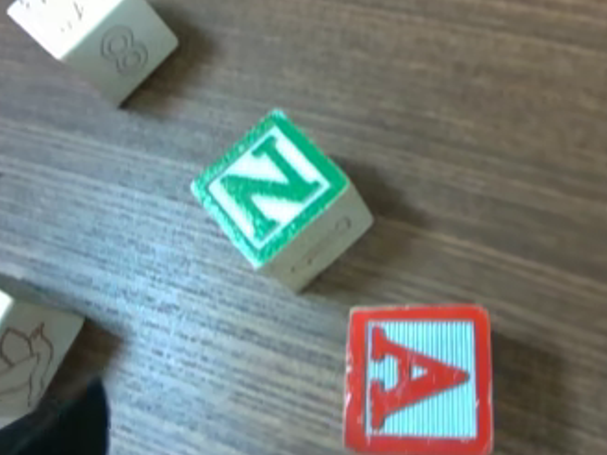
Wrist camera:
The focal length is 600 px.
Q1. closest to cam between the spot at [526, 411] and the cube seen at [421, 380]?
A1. The cube seen at [421, 380].

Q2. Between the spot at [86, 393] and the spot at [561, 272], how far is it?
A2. 112 mm.

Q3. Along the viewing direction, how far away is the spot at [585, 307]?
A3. 144 mm.

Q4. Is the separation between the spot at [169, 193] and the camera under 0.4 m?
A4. Yes.

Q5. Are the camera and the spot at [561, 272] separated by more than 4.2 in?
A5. Yes.

